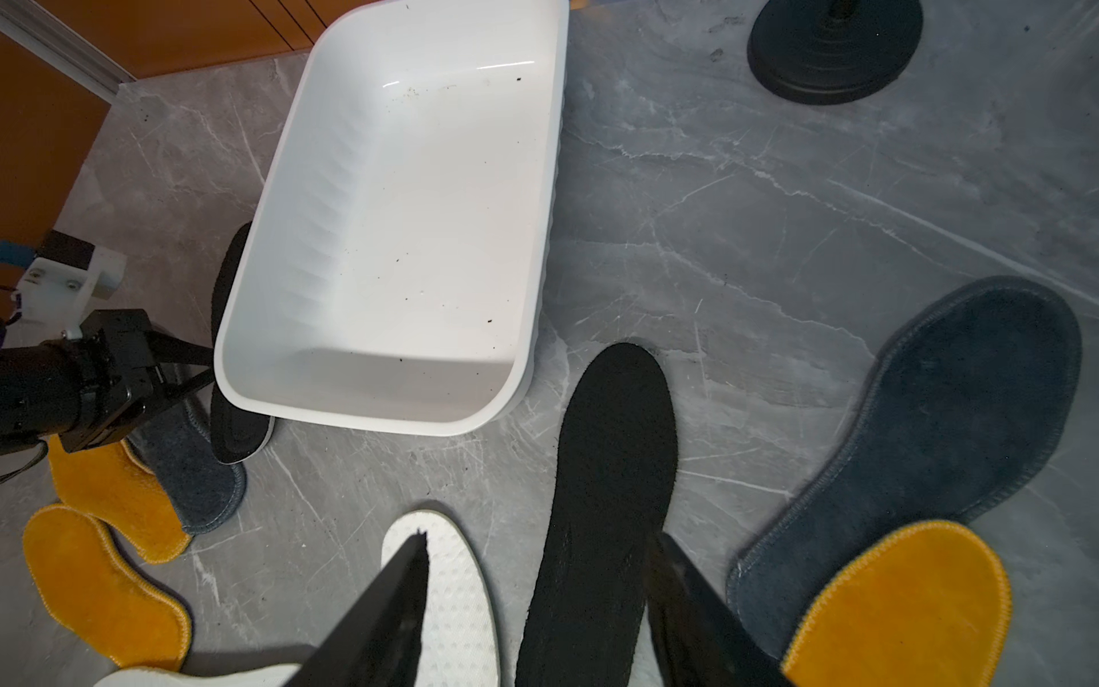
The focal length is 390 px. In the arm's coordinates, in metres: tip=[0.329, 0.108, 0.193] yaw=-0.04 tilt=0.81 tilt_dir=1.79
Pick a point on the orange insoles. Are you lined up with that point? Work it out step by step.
Orange insoles: at (897, 601)
Spot straight below the gripper: (606, 504)
Offset right in the picture ≈ 0.152 m
Offset up in the picture ≈ -0.040 m
Picture right, in the arm's axes = (cos(yaw), sin(yaw)) = (cos(-0.04), sin(-0.04)) = (0.999, -0.040)
Picture up, in the arm's axes = (-sin(yaw), cos(yaw)) = (0.040, 0.999)
Move = offset right × picture right + offset up × picture up = 0.152 × (0.999, -0.040) + (-0.040) × (0.040, 0.999) = (0.150, -0.046) m
Target = tip + move = (0.329, 0.108) + (0.150, -0.046) = (0.479, 0.062) m
Length of the move = √(0.150² + (-0.046)²) = 0.157 m
Lined up (within 0.02 m)? 0.157 ≥ 0.02, so no
